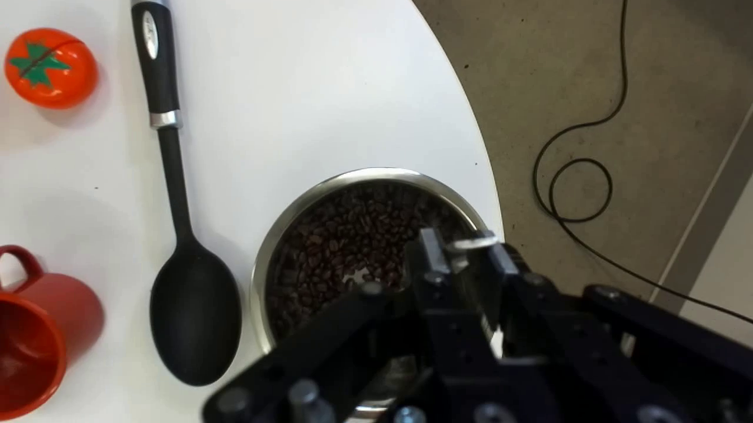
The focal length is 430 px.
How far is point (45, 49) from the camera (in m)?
0.309
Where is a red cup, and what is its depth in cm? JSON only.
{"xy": [73, 311], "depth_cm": 32.3}
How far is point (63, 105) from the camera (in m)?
0.323
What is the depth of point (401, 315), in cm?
11.8
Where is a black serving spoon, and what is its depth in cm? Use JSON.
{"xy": [194, 311], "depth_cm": 35.3}
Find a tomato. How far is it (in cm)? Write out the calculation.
Location: (50, 67)
Opposite edges: (37, 105), (66, 32)
Span in pixels = sqrt((66 - 37)^2 + (105 - 32)^2) = 79 px
Physical span ≈ 5.8 cm
Distance from the camera = focal length * physical span / span in pixels = 430 * 5.8 / 79 = 31.6 cm
